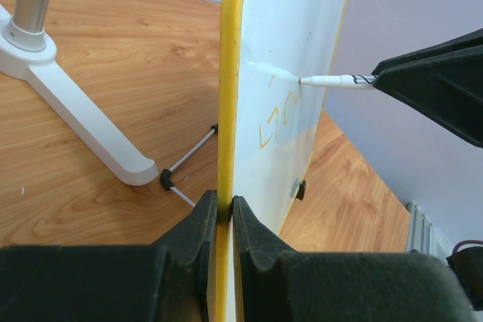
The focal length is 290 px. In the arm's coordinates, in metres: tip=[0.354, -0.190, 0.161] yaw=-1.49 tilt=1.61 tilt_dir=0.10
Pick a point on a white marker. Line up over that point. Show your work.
White marker: at (356, 82)
Spot straight below the gripper: (225, 199)
Error right in the picture ≈ 0.071 m
Error up in the picture ≈ 0.095 m
Picture right, in the arm's axes = (cos(yaw), sin(yaw)) = (cos(-1.49), sin(-1.49)) = (0.081, -0.997)
Picture up, in the arm's axes = (-sin(yaw), cos(yaw)) = (0.997, 0.081)
Move = error right * picture right + error up * picture up = 0.071 * (0.081, -0.997) + 0.095 * (0.997, 0.081) = (0.100, -0.063) m
Goal = tip + move = (0.354, -0.190) + (0.100, -0.063) = (0.454, -0.253) m
Length of the move = sqrt(0.100^2 + (-0.063)^2) = 0.118 m
Lined up to begin with (within 0.02 m)? 0.118 >= 0.02, so no
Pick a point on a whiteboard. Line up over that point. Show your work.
Whiteboard: at (289, 28)
Spot straight below the gripper: (225, 199)
Error right in the picture ≈ -0.001 m
Error up in the picture ≈ 0.075 m
Picture right, in the arm's axes = (cos(yaw), sin(yaw)) = (cos(-1.49), sin(-1.49)) = (0.081, -0.997)
Picture up, in the arm's axes = (-sin(yaw), cos(yaw)) = (0.997, 0.081)
Move = error right * picture right + error up * picture up = -0.001 * (0.081, -0.997) + 0.075 * (0.997, 0.081) = (0.075, 0.007) m
Goal = tip + move = (0.354, -0.190) + (0.075, 0.007) = (0.429, -0.183) m
Length of the move = sqrt(0.075^2 + 0.007^2) = 0.075 m
Lined up to begin with (within 0.02 m)? 0.075 >= 0.02, so no
